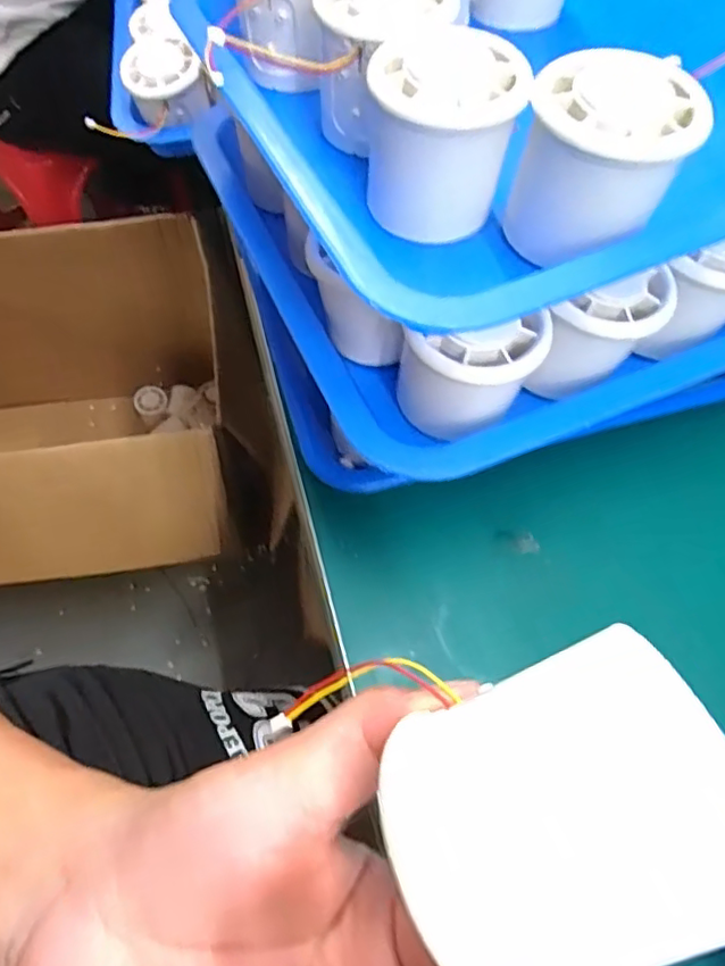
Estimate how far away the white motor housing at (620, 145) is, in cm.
23.7
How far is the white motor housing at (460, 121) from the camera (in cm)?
25.2
